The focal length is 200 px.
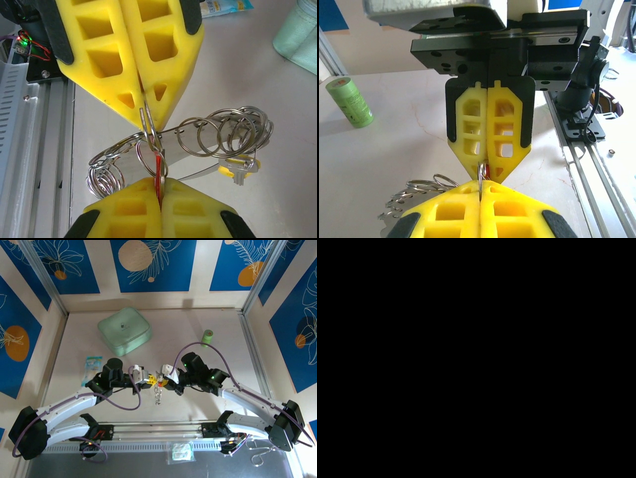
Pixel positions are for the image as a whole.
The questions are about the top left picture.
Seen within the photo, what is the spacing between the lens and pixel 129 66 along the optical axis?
67 mm

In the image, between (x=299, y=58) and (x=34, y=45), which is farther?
(x=34, y=45)

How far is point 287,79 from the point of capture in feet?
1.061

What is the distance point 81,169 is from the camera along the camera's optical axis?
267 millimetres

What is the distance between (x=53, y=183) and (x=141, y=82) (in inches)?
10.04

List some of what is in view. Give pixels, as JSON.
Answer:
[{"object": "silver looped-wire keyring", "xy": [161, 170]}]

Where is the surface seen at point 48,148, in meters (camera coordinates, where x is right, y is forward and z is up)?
(-0.159, 0.283, -0.043)

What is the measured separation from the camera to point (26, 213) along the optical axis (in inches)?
9.60

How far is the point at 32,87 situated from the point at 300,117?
0.434 meters

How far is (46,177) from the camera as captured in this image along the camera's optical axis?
26.4cm

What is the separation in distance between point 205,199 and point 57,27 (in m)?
0.080

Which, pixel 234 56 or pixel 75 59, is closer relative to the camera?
pixel 75 59

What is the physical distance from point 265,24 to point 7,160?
0.509 m

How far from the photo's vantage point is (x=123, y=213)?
0.071 meters

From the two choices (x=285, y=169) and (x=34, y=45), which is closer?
(x=285, y=169)

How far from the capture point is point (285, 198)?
0.241 meters

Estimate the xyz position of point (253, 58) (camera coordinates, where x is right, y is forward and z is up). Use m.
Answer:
(0.172, 0.346, 0.109)

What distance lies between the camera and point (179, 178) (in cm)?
25.8
